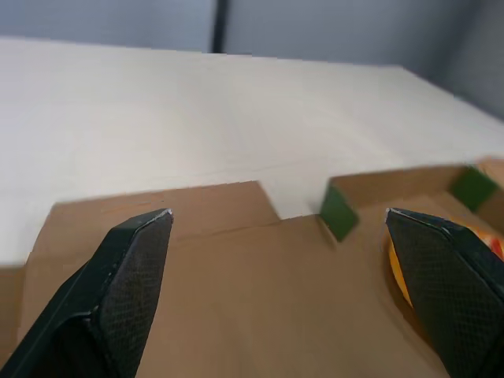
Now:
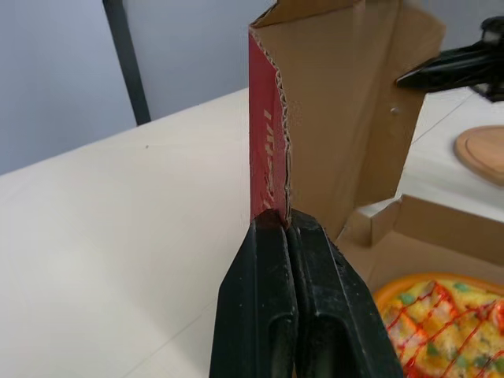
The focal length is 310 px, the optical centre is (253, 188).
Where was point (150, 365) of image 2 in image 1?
[151, 188]
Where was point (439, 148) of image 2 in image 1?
[455, 159]
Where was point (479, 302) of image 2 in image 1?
hidden
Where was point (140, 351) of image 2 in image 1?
[148, 179]
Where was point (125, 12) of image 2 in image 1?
out of view
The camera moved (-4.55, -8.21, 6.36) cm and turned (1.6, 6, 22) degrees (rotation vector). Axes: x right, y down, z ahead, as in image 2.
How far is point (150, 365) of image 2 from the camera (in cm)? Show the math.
Match in image 1: (151, 188)
Lens distortion: small
Without the rotation = (151, 188) rotated by (-1.6, -6, -22) degrees = (124, 243)
Disparity in y = 243 - 365 = -122 px
Pixels from centre = 243 - 188 = 55 px
Depth = (focal length × move down - pixels from centre × move ahead) / disparity = (310 × (-8.21) - 55 × 6.36) / (-122) = (-2545.1 - 349.8) / (-122) = -2894.9 / (-122) = 23.7 cm
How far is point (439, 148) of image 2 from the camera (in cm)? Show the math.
Match in image 1: (455, 159)
Lens distortion: small
Without the rotation = (455, 159) rotated by (-1.6, -6, -22) degrees = (390, 106)
Disparity in x = 390 - 439 = -49 px
Pixels from centre = 390 - 253 = 137 px
Depth = (focal length × move right - pixels from centre × move ahead) / disparity = (310 × (-4.55) - 137 × 6.36) / (-49) = (-1410.5 - 871.32) / (-49) = -2281.82 / (-49) = 46.6 cm
